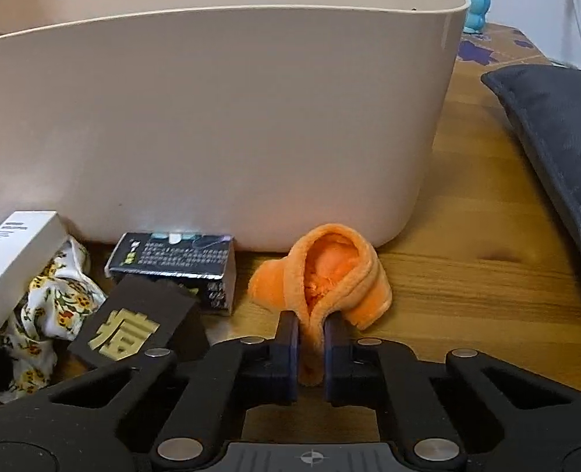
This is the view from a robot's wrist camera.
orange cloth in view = yes
